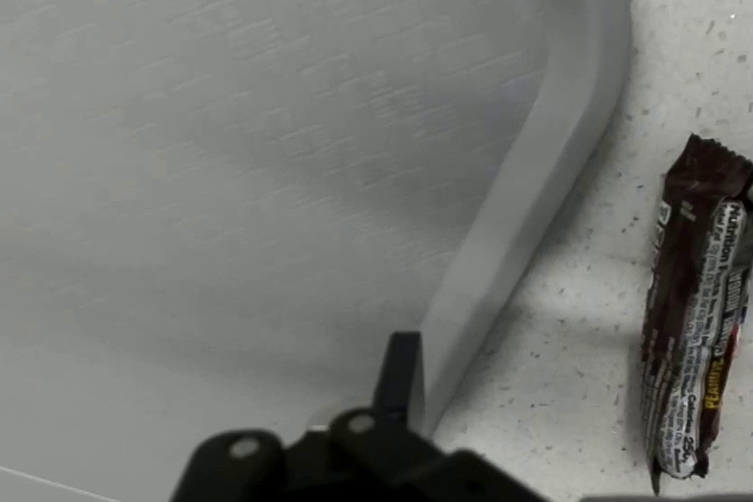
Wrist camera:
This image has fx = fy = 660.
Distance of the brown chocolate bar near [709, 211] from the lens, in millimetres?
Depth: 203 mm.
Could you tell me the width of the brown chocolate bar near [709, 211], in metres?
Something like 0.032 m.
